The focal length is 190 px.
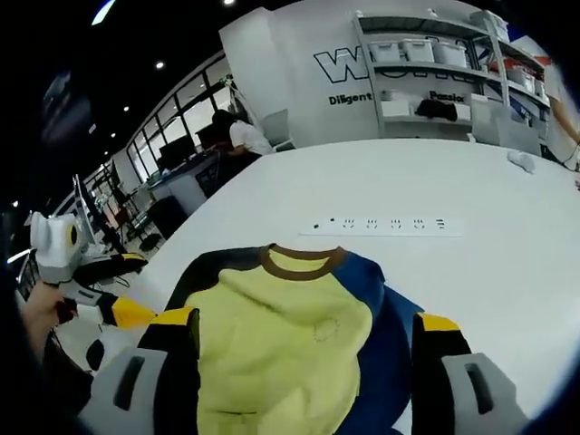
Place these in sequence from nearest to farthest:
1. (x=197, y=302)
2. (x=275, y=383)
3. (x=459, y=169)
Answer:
(x=275, y=383)
(x=197, y=302)
(x=459, y=169)

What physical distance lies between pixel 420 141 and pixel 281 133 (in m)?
1.539

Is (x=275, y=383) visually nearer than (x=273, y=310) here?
Yes

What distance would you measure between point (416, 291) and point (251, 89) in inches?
99.69

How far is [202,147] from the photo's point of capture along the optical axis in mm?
3074

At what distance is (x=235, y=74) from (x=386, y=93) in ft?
5.938

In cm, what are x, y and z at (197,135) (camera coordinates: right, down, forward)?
(-209.1, -184.1, 316.5)

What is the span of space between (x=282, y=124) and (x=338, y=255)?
6.215ft

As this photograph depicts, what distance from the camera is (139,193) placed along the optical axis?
314.6 cm

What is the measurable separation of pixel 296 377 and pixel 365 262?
0.167 m

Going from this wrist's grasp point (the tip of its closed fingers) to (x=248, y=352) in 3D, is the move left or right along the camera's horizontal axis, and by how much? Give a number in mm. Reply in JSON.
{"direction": "left", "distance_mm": 73}

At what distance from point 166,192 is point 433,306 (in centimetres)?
262.3

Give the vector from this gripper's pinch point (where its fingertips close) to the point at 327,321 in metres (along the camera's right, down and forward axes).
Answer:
(0.020, 0.052, 0.066)

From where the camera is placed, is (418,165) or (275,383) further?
(418,165)

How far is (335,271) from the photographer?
0.824 feet

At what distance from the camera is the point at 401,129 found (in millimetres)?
1610

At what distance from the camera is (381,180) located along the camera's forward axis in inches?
17.04

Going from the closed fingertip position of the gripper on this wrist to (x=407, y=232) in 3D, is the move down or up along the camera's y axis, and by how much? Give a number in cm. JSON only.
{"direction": "up", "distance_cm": 4.4}

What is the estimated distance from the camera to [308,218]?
15.17 inches

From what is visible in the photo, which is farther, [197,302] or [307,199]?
[307,199]

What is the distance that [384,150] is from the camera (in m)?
0.595

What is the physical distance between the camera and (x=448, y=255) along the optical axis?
21.6 cm

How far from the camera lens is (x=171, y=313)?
0.083 m

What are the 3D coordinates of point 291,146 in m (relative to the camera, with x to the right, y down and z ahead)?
(-0.086, -0.810, 1.827)

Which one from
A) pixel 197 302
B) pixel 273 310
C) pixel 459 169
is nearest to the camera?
pixel 273 310

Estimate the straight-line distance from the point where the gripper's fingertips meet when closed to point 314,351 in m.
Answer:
0.092

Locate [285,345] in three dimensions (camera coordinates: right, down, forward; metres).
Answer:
(-0.017, 0.138, 0.188)
